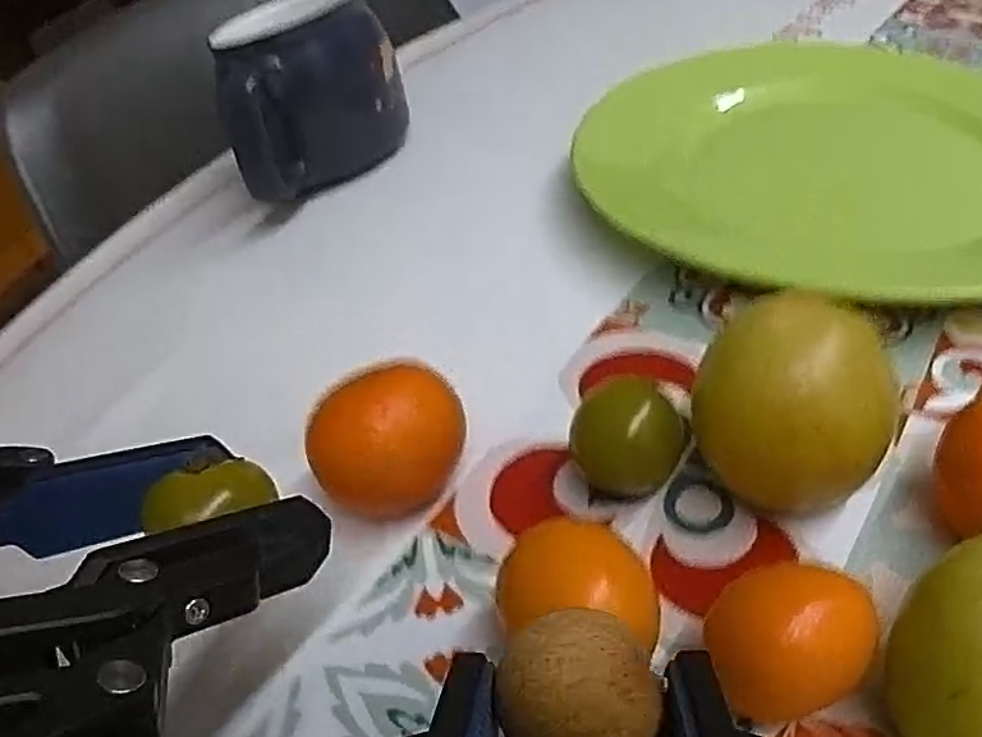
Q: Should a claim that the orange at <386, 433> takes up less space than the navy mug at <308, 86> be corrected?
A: no
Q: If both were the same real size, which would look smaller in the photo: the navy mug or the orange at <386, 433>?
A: the navy mug
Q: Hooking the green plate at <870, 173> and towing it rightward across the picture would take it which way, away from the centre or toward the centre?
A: away from the centre
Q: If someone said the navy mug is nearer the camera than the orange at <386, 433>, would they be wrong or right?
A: wrong
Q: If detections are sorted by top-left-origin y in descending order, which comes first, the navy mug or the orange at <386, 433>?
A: the orange
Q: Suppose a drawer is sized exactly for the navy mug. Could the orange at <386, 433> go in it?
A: yes
